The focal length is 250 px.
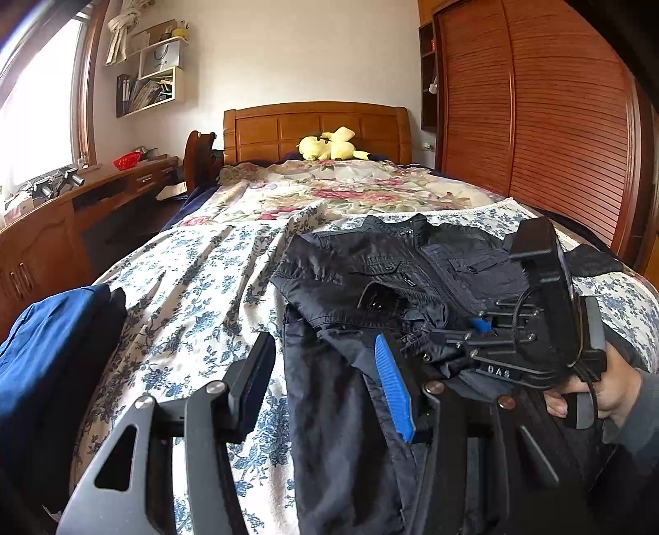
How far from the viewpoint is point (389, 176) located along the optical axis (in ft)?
4.58

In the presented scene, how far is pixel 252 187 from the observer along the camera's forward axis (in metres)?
1.18

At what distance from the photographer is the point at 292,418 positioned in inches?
7.15

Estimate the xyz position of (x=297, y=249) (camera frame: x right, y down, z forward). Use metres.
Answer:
(-0.049, -0.039, 0.415)

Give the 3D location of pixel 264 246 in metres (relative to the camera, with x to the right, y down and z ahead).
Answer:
(-0.131, -0.056, 0.517)

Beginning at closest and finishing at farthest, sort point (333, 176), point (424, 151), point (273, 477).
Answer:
point (273, 477) < point (333, 176) < point (424, 151)

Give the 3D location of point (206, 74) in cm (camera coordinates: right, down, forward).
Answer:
(-93.9, -154.8, 133.7)

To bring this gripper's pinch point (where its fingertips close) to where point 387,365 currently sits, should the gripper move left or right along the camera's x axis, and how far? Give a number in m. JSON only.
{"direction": "right", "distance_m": 0.025}

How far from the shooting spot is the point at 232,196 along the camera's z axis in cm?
100.2

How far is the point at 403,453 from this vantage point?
0.15 metres

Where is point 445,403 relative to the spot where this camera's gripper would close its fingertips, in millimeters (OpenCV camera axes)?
(37, 6, -66)

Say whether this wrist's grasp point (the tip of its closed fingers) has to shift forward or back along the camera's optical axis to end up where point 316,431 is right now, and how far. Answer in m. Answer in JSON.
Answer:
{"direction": "forward", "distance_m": 0.041}

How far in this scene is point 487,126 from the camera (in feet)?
3.38

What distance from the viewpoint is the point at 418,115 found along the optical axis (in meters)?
1.77

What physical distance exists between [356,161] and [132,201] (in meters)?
1.42

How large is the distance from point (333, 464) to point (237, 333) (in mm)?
220

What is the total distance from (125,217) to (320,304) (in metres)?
1.40

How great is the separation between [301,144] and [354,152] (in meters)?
0.37

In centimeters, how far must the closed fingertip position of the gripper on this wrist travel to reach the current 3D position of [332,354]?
14.3

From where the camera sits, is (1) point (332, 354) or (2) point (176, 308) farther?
(2) point (176, 308)

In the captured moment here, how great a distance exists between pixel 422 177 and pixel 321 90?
1073mm

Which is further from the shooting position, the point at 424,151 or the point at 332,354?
the point at 424,151

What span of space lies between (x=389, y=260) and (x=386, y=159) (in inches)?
57.54

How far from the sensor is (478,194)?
2.851 ft

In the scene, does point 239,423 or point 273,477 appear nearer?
point 239,423

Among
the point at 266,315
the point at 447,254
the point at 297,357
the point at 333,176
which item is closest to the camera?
the point at 297,357

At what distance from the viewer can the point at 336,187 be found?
1173 millimetres
